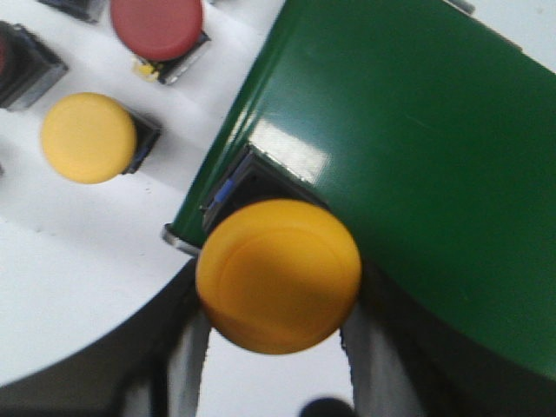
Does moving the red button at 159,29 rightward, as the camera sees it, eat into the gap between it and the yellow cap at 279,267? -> Yes.
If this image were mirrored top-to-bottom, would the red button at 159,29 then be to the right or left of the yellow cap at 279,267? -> Left.
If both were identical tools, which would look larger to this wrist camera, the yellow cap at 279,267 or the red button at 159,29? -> The yellow cap.
